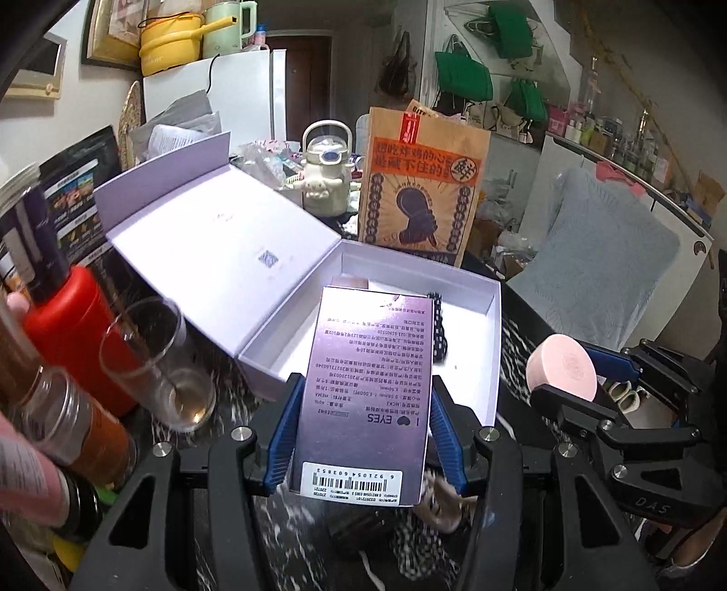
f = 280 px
Standing equally far from each, which of the brown paper bag at x=425, y=165 or the purple carton at x=364, y=413 would call for the longer focal length to fill the shot?
=> The purple carton
True or false: the brown paper bag at x=425, y=165 is not smaller than the purple carton at x=364, y=413 in real life?
=> True
